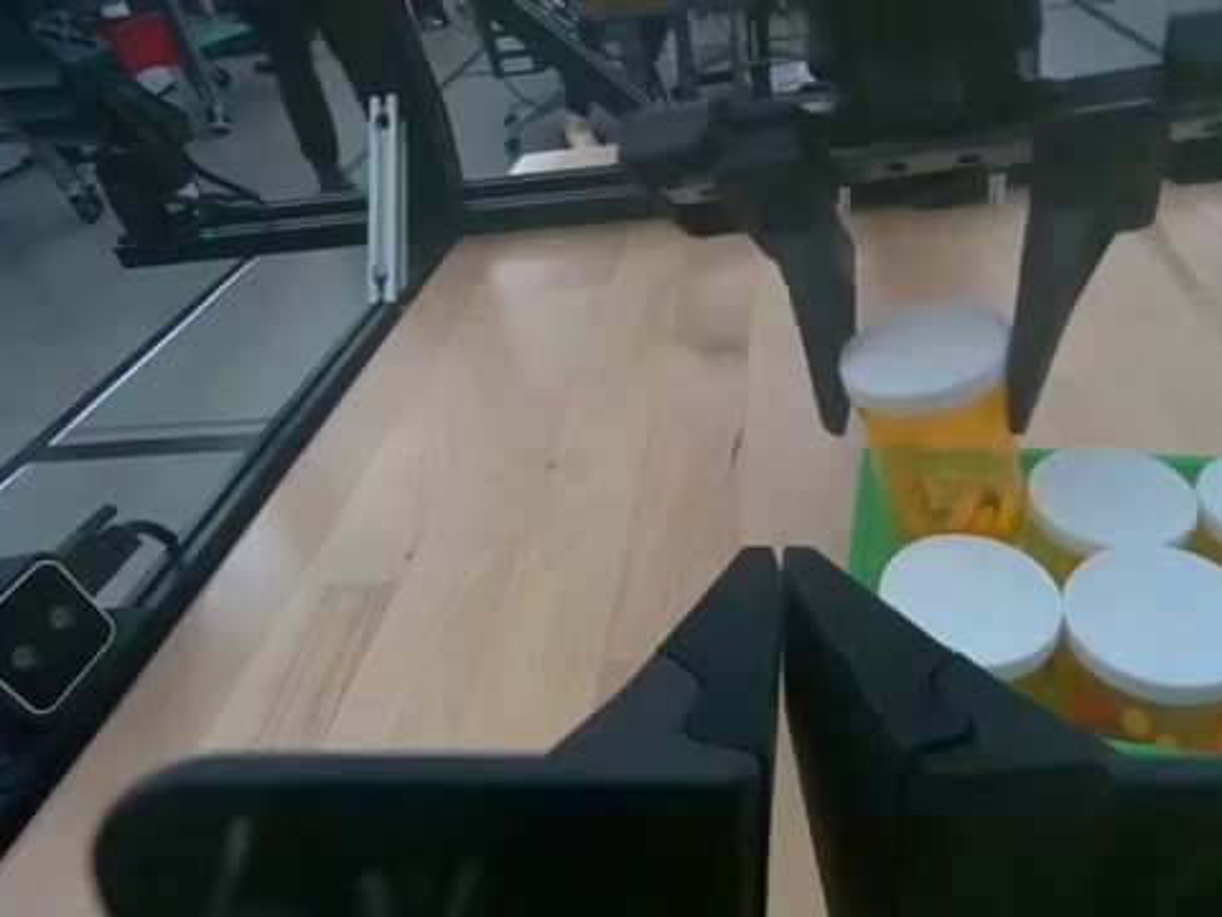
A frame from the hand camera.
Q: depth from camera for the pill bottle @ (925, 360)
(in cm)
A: 21.7 centimeters
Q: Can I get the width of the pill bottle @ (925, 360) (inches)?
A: 1.4 inches
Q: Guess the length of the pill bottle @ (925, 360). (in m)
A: 0.064 meters
